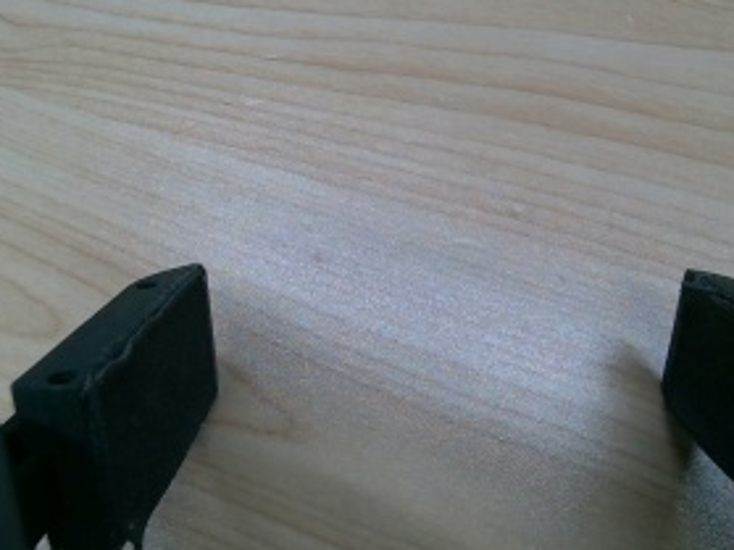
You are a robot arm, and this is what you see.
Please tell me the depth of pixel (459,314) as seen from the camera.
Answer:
108 mm
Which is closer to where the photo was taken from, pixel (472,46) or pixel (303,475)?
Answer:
pixel (303,475)
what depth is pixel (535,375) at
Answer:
102 mm
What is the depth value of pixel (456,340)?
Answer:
105 mm
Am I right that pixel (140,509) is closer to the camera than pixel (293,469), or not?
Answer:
yes
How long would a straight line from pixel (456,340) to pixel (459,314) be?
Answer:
5 mm
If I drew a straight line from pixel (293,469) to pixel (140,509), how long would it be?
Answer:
31 mm
